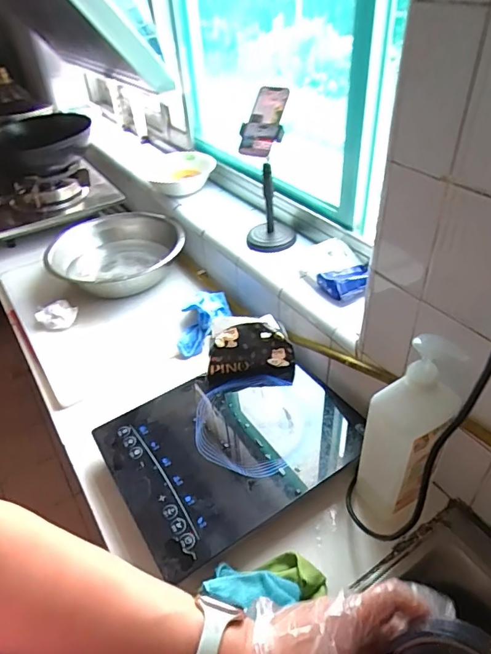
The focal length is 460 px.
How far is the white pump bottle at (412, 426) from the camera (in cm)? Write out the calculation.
Endpoints: (447, 339), (365, 505)
Actual size ~ 23.8 cm
Size in the image = sqrt((447 - 365)**2 + (505 - 339)**2) = 185 px
Depth = focal length * actual size / size in the image = 460 * 23.8 / 185 = 59.2 cm
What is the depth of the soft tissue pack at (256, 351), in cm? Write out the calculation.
Endpoints: (209, 355), (294, 355)
Actual size ~ 15.6 cm
Size in the image = 294 - 209 = 85 px
Depth = focal length * actual size / size in the image = 460 * 15.6 / 85 = 84.4 cm
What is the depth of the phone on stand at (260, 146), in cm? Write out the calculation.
Endpoints: (262, 86), (269, 251)
Actual size ~ 34.7 cm
Size in the image = sqrt((269 - 262)**2 + (251 - 86)**2) = 165 px
Depth = focal length * actual size / size in the image = 460 * 34.7 / 165 = 96.7 cm
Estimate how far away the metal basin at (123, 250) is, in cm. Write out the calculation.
Endpoints: (47, 270), (184, 233)
Actual size ~ 35.4 cm
Size in the image = sqrt((184 - 47)**2 + (270 - 233)**2) = 142 px
Depth = focal length * actual size / size in the image = 460 * 35.4 / 142 = 114.7 cm
